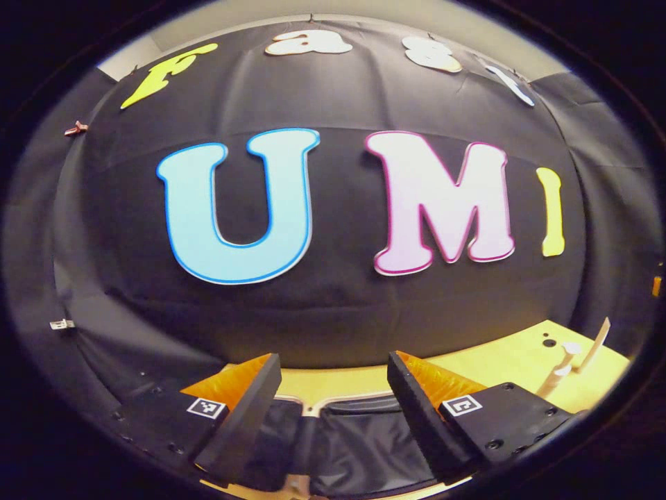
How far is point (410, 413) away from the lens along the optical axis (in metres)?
0.075

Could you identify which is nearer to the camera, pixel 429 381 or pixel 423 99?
pixel 429 381

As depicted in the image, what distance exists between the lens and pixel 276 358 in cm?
12.6

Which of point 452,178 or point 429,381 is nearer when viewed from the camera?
point 429,381

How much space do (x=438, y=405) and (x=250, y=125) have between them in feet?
1.632

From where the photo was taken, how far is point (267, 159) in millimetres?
353

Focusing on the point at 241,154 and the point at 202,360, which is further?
the point at 202,360

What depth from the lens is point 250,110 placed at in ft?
1.138

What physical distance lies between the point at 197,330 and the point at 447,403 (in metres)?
0.554

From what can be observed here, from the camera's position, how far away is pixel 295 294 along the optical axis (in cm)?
40.6

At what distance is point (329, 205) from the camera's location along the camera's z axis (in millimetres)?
378

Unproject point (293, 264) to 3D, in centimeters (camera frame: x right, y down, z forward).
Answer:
(-6.9, 2.9, 38.8)

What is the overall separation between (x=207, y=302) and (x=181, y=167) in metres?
0.319

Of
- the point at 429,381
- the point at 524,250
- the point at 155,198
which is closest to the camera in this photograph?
the point at 429,381

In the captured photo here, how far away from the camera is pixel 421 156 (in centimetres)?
37.2

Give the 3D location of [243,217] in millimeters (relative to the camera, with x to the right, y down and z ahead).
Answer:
(-158, -66, 369)

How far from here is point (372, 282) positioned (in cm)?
40.9

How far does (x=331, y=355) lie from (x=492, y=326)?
44.3cm

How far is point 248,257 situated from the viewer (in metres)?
0.376

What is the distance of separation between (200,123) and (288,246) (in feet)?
1.210

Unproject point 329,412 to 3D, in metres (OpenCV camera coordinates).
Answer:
(-0.009, 0.349, 0.318)

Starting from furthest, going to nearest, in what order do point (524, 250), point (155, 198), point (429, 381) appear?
point (524, 250)
point (155, 198)
point (429, 381)

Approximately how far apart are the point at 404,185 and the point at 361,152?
105 millimetres
